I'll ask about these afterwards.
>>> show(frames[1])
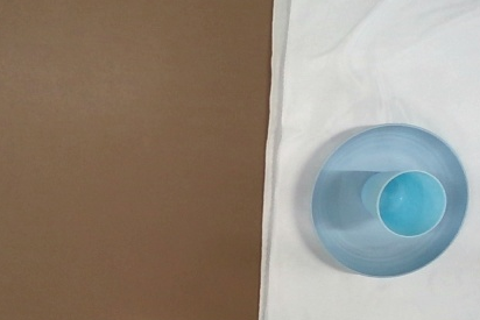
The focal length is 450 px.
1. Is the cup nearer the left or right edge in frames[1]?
right
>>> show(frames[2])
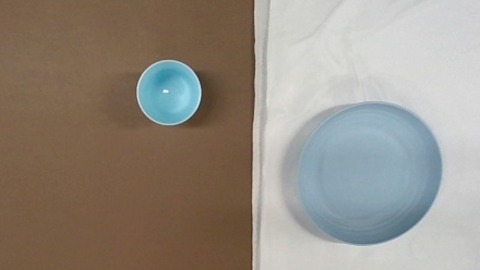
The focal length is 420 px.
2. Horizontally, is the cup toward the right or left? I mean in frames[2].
left
